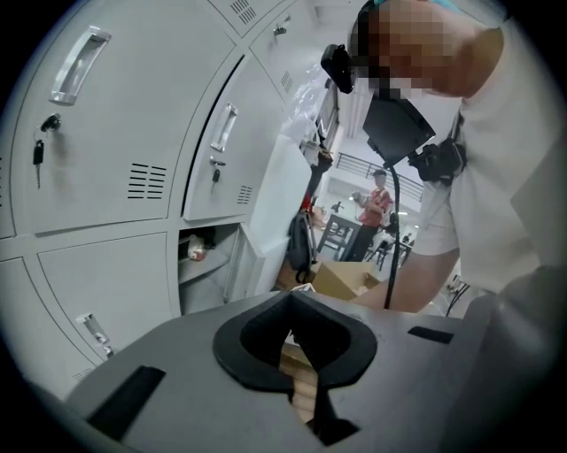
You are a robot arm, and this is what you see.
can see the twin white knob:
No.
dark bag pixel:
(301, 244)
